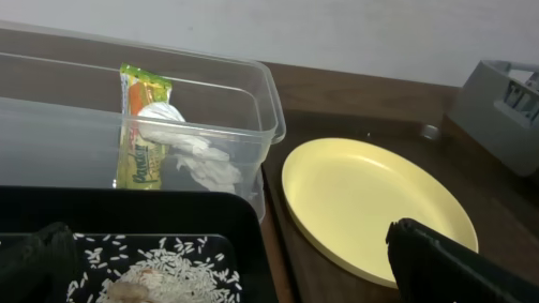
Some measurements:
Question: What's the spacing between the jaw tips and the snack wrapper?
Options: 27 cm | 10 cm | 17 cm | 6 cm
Answer: 27 cm

Question: What's the spacing between the jaw tips and the plate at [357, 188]?
Options: 31 cm | 108 cm | 58 cm
Answer: 31 cm

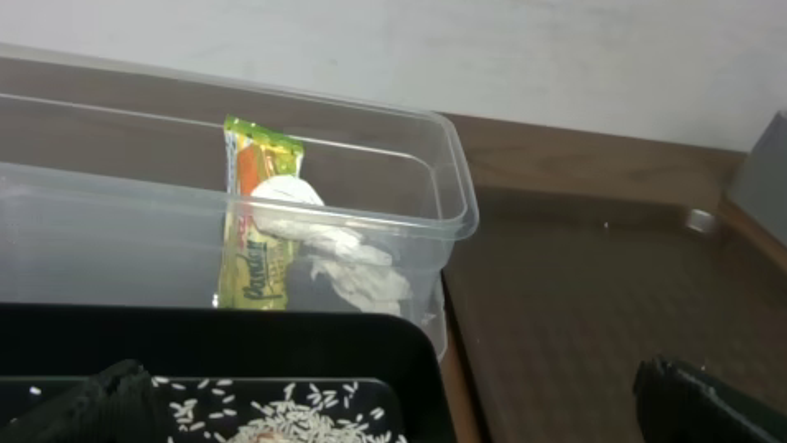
Question: What's the spacing between the jaw tips and the snack wrapper?
Options: 13 cm | 27 cm
Answer: 27 cm

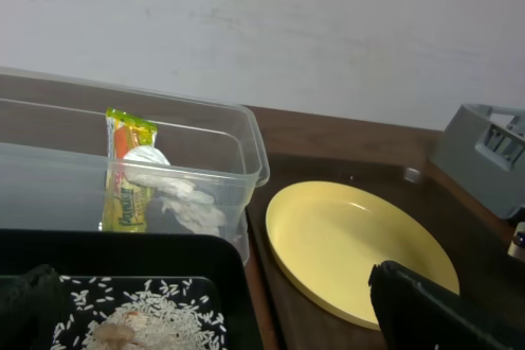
Question: What's the spacing between the jaw tips and the plate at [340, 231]?
Options: 15 cm | 31 cm
Answer: 31 cm

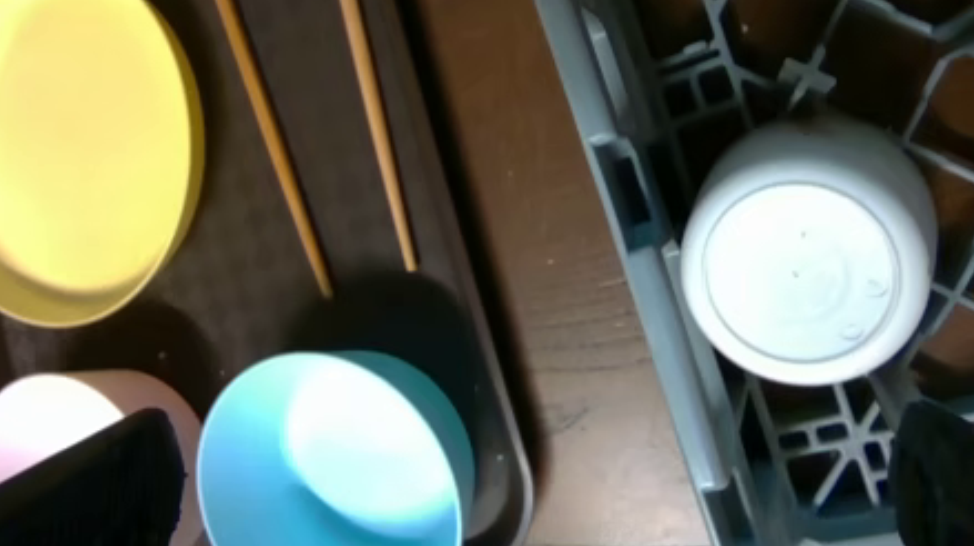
Question: What's the spacing between the jaw tips and the chopstick at [278, 143]?
Options: 18 cm | 38 cm | 26 cm | 54 cm
Answer: 26 cm

